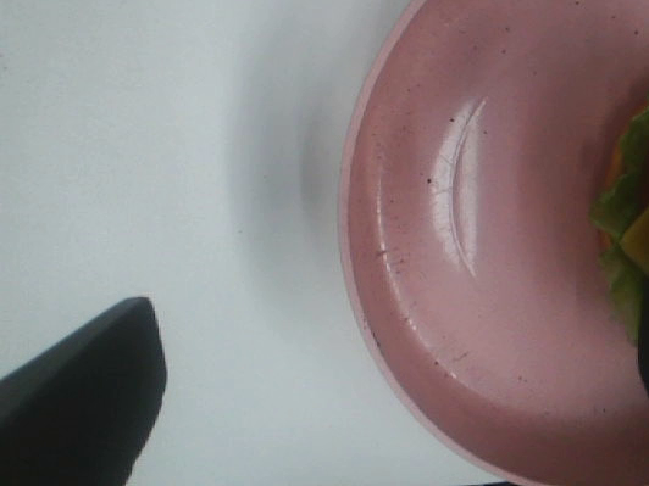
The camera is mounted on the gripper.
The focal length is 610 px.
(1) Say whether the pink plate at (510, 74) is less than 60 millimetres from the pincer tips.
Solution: no
